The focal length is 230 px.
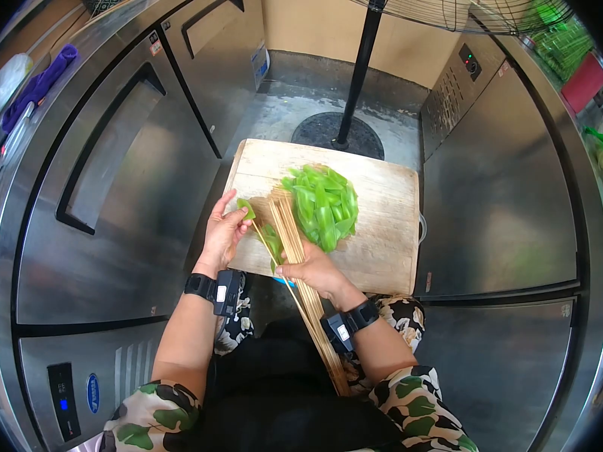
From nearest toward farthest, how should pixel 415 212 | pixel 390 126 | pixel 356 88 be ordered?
pixel 415 212
pixel 356 88
pixel 390 126

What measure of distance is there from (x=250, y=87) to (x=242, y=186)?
55.0 centimetres

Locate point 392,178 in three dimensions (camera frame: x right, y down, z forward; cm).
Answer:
(23.8, -12.5, 56.8)

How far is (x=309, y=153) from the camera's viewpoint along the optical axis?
58.1 cm

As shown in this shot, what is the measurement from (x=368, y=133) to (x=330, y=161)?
597 mm

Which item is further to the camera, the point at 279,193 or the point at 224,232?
the point at 279,193

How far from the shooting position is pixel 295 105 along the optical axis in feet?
3.634

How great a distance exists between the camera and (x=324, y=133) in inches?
39.22

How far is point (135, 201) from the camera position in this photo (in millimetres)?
389

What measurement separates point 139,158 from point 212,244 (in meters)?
0.243

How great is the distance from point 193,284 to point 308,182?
0.332 metres

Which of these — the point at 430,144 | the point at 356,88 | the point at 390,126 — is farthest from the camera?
the point at 390,126

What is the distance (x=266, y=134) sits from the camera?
1034 mm

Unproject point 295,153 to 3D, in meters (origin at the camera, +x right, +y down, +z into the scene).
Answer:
(-0.015, -0.186, 0.580)

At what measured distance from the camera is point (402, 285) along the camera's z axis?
0.497 m

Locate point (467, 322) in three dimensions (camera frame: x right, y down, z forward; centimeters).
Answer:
(40.4, 23.0, 42.0)

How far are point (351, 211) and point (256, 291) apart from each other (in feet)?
1.610

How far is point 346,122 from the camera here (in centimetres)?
83.2

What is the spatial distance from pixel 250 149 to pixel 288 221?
0.280 m

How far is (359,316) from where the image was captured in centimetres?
32.9

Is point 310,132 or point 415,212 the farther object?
point 310,132

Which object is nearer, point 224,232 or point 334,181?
point 224,232

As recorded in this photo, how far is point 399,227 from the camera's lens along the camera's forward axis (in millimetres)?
537
